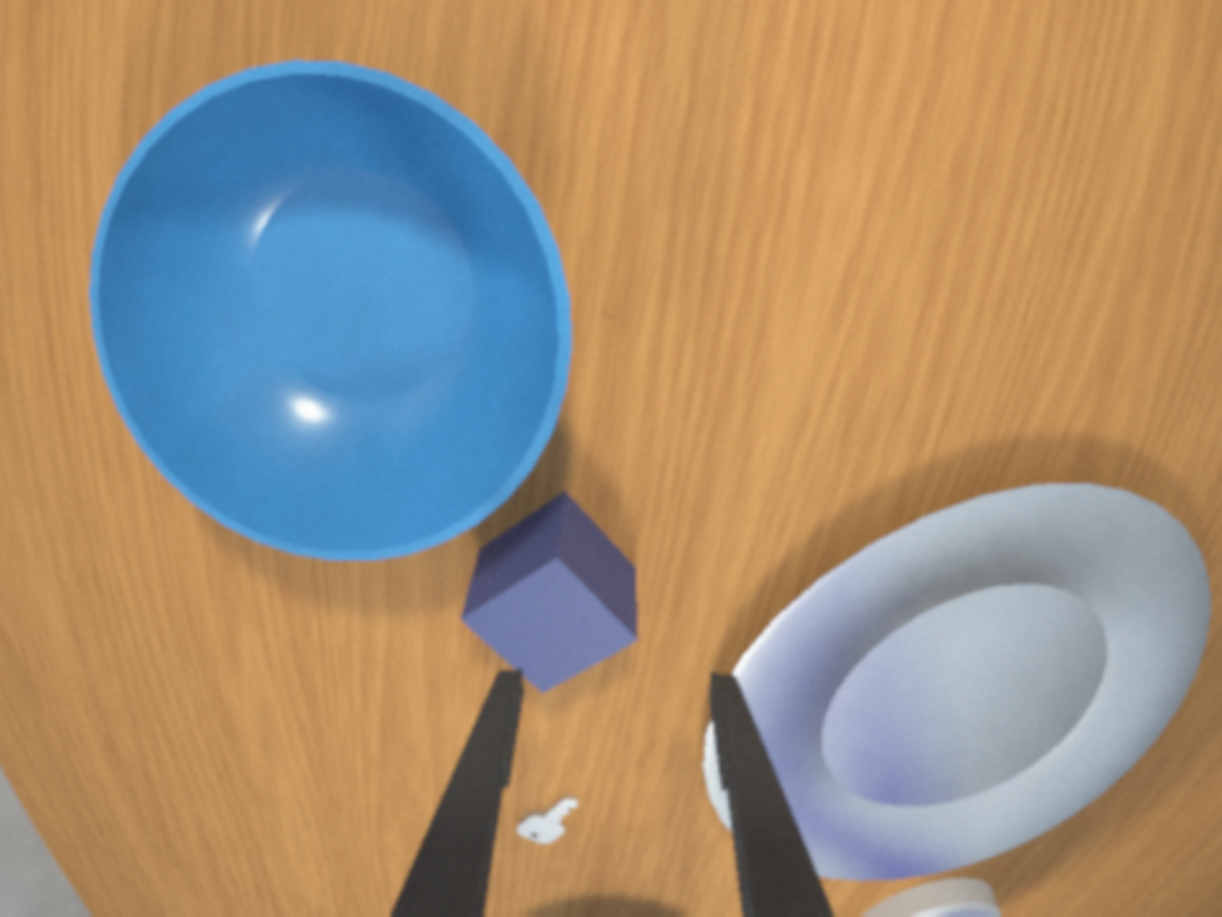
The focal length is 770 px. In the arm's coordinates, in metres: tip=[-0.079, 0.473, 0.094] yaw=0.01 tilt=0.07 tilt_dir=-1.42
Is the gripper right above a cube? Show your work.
Cube: pixel (553, 594)
Spot straight below the gripper: (616, 504)
Offset right in the image ~ -0.018 m
Offset up in the image ~ -0.008 m
Image right, in the arm's axes = (cos(yaw), sin(yaw)) = (cos(0.01), sin(0.01)) = (1.000, 0.010)
Image up, in the arm's axes = (-sin(yaw), cos(yaw)) = (-0.010, 1.000)
Move = offset right * image right + offset up * image up = -0.018 * (1.000, 0.010) + (-0.008) * (-0.010, 1.000) = (-0.018, -0.008) m
New position = tip + move = (-0.079, 0.473) + (-0.018, -0.008) = (-0.097, 0.465) m
Length of the move = sqrt((-0.018)**2 + (-0.008)**2) = 0.01970 m
Lined up (within 0.02 m)? 0.01970 < 0.02, so yes
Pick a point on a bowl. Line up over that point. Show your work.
Bowl: pixel (329, 312)
Spot straight below the gripper: (616, 504)
Offset right in the image ~ -0.084 m
Offset up in the image ~ 0.065 m
Image right, in the arm's axes = (cos(yaw), sin(yaw)) = (cos(0.01), sin(0.01)) = (1.000, 0.010)
Image up, in the arm's axes = (-sin(yaw), cos(yaw)) = (-0.010, 1.000)
Move = offset right * image right + offset up * image up = -0.084 * (1.000, 0.010) + 0.065 * (-0.010, 1.000) = (-0.085, 0.064) m
New position = tip + move = (-0.079, 0.473) + (-0.085, 0.064) = (-0.164, 0.537) m
Length of the move = sqrt((-0.085)**2 + 0.064**2) = 0.106 m
Lined up before moving (within 0.02 m)? 0.106 >= 0.02, so no
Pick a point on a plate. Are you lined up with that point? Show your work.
Plate: pixel (976, 676)
Spot straight below the gripper: (616, 504)
Offset right in the image ~ 0.144 m
Offset up in the image ~ -0.077 m
Image right, in the arm's axes = (cos(yaw), sin(yaw)) = (cos(0.01), sin(0.01)) = (1.000, 0.010)
Image up, in the arm's axes = (-sin(yaw), cos(yaw)) = (-0.010, 1.000)
Move = offset right * image right + offset up * image up = 0.144 * (1.000, 0.010) + (-0.077) * (-0.010, 1.000) = (0.145, -0.076) m
New position = tip + move = (-0.079, 0.473) + (0.145, -0.076) = (0.066, 0.397) m
Length of the move = sqrt(0.145**2 + (-0.076)**2) = 0.164 m
Lined up (within 0.02 m)? 0.164 >= 0.02, so no
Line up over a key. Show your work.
Key: pixel (546, 821)
Spot straight below the gripper: (616, 504)
Offset right in the image ~ -0.030 m
Offset up in the image ~ -0.164 m
Image right, in the arm's axes = (cos(yaw), sin(yaw)) = (cos(0.01), sin(0.01)) = (1.000, 0.010)
Image up, in the arm's axes = (-sin(yaw), cos(yaw)) = (-0.010, 1.000)
Move = offset right * image right + offset up * image up = -0.030 * (1.000, 0.010) + (-0.164) * (-0.010, 1.000) = (-0.028, -0.164) m
New position = tip + move = (-0.079, 0.473) + (-0.028, -0.164) = (-0.107, 0.309) m
Length of the move = sqrt((-0.028)**2 + (-0.164)**2) = 0.166 m
Lined up before moving (within 0.02 m)? 0.166 >= 0.02, so no
